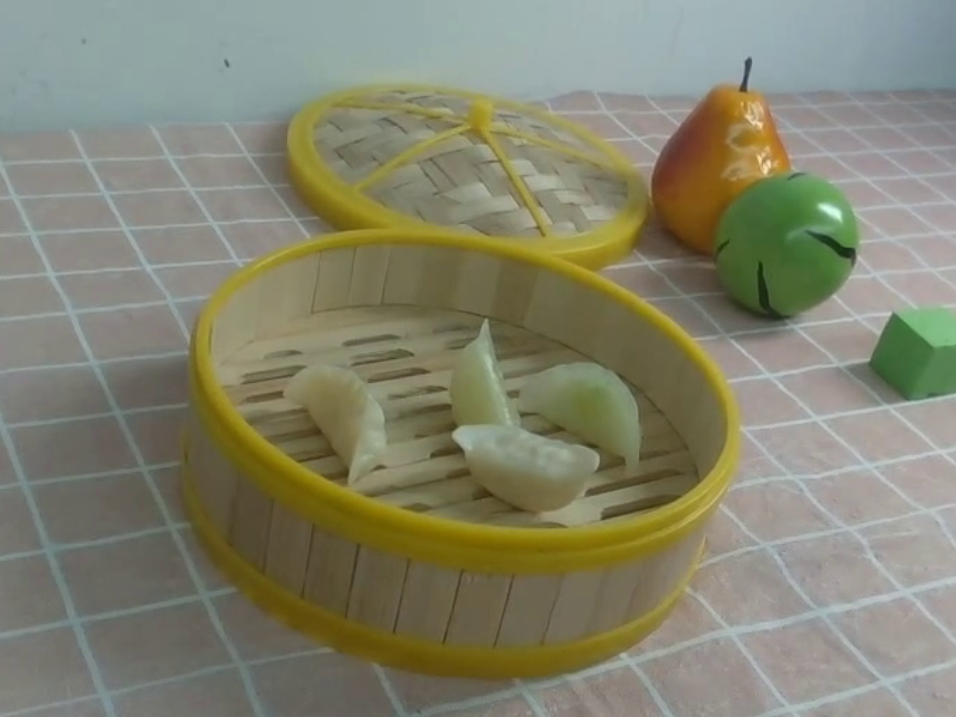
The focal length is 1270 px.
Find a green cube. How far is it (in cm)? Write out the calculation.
Pixel: (927, 350)
Endpoints: (903, 395), (946, 309)
Apparent size = sqrt((946 - 903)^2 + (395 - 309)^2) = 96 px
True size: about 5.1 cm
Distance from the camera = focal length * true size / apparent size = 1270 * 5.1 / 96 = 67.5 cm
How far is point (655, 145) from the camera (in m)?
0.862
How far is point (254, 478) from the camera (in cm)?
43.3
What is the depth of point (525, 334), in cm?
57.7
